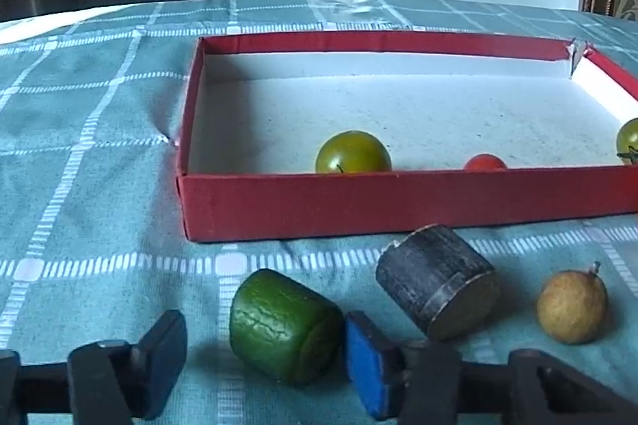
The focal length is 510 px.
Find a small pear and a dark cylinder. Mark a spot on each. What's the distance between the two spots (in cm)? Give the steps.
Small pear: at (572, 306), depth ≈ 15.5 cm
Dark cylinder: at (446, 288), depth ≈ 15.6 cm
Offset across the image ≈ 5.2 cm
Depth offset = 15.6 - 15.5 = 0.1 cm
Distance = √(offset across the image² + depth offset²) = √(5.2² + 0.1²) = 5.2 cm
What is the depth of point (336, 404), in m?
0.152
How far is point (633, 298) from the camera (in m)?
0.179
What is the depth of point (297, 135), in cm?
29.2
